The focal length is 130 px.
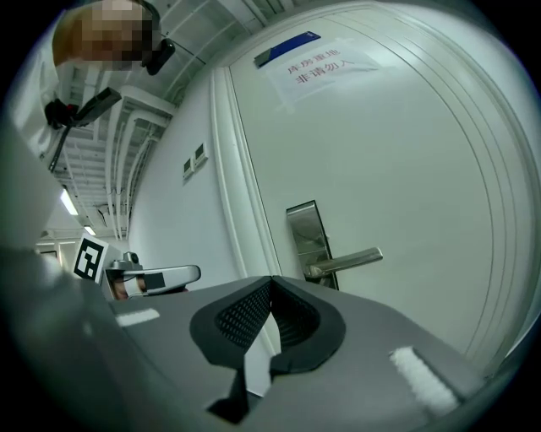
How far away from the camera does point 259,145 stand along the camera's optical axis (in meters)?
0.329

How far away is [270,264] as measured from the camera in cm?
30.8

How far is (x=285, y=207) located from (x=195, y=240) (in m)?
0.421

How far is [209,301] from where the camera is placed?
6.0 centimetres

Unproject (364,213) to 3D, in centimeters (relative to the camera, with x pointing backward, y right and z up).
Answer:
(-21.3, 17.7, 0.2)

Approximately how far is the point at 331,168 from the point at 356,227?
129 mm

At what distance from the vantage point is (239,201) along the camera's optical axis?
0.342 m

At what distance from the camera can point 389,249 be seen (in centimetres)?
18.7

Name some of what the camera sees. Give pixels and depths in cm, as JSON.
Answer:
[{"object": "lever handle", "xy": [347, 261], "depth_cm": 19.2}]

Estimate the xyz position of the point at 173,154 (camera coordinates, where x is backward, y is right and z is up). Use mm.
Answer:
(-632, -607, 372)

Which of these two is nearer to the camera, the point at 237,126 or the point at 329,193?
the point at 329,193

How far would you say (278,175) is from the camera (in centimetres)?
30.2

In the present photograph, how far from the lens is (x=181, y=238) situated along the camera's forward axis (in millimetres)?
562

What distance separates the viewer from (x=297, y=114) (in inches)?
10.70

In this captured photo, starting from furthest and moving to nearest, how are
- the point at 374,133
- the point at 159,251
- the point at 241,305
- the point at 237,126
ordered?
the point at 159,251, the point at 237,126, the point at 374,133, the point at 241,305

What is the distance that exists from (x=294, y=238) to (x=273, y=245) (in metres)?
0.061

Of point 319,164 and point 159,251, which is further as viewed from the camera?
point 159,251

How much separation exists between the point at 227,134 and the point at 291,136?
0.224 metres
